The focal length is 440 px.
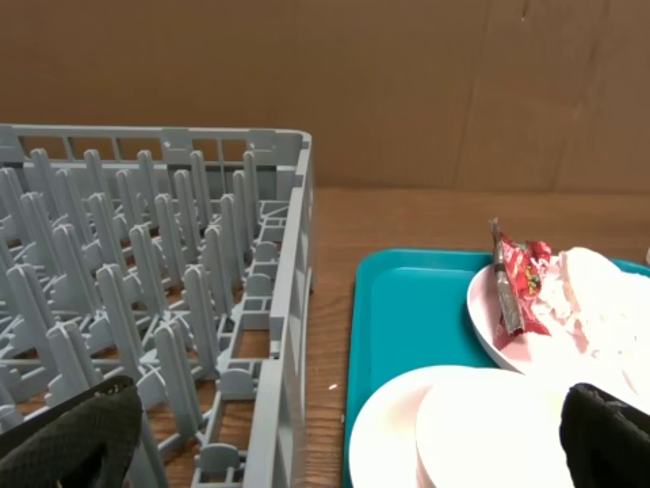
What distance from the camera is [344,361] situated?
331 millimetres

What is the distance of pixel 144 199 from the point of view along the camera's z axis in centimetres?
50.0

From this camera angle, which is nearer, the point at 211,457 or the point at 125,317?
the point at 211,457

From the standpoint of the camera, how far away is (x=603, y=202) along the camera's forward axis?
0.583m

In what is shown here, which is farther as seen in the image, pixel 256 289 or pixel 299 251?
pixel 256 289

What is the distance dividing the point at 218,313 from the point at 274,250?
0.292ft

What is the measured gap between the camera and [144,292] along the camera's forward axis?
1.125ft

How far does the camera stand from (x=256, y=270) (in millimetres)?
410

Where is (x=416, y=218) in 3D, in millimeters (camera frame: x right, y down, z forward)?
(112, -31, 533)

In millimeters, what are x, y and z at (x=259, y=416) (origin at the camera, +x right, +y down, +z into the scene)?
(-25, 65, 168)

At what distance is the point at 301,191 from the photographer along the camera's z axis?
0.343m

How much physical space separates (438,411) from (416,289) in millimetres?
224

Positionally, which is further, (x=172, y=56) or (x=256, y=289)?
(x=172, y=56)

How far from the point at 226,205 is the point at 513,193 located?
0.427 m

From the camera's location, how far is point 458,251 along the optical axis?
469 millimetres

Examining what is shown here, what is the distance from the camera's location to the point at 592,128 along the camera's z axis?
1.842 ft

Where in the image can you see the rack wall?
(274, 283)

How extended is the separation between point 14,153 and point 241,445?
0.431 m
